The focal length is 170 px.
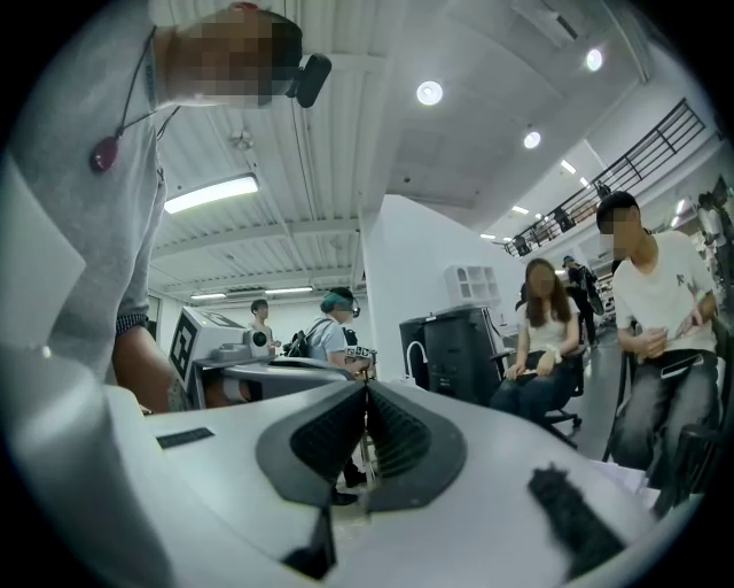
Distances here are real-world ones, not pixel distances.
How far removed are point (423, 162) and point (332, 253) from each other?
421.7cm

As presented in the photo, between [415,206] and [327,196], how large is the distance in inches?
81.60

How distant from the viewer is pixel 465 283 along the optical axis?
8.831ft

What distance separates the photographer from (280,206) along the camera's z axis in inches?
75.86

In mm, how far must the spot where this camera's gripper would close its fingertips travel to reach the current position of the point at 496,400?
1021

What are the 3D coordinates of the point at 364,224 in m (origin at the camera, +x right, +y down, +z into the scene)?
(-0.065, -0.822, 1.932)

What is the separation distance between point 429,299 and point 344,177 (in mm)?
2117

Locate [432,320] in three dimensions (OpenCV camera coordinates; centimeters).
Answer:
(57.8, 23.8, 151.8)

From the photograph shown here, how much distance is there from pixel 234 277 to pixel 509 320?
6.053 meters

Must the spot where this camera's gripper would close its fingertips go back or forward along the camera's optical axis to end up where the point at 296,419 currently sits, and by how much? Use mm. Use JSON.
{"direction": "back", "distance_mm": 44}

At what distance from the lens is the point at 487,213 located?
555.5 cm

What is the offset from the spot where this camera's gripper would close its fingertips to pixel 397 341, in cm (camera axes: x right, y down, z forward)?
(27.7, 40.3, 153.4)

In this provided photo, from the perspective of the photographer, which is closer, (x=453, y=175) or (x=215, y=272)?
(x=215, y=272)

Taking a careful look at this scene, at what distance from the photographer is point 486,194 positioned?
17.452 ft

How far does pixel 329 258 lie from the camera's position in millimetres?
3494

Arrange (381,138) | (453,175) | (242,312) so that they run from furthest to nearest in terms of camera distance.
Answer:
(453,175), (242,312), (381,138)

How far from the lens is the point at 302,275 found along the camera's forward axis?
12.468 feet

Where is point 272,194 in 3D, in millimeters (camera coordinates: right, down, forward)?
(-1114, -1148, 1666)

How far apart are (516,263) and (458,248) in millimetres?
1693

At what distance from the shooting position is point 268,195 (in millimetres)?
1636

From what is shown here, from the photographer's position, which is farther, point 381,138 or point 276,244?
point 276,244

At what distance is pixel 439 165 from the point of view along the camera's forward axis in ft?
14.904

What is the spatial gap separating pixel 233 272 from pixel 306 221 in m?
2.499

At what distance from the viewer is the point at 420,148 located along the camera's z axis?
3970 mm

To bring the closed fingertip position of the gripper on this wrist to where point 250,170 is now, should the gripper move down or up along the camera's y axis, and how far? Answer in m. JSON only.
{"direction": "up", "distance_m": 1.333}

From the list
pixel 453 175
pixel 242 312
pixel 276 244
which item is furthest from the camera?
pixel 453 175
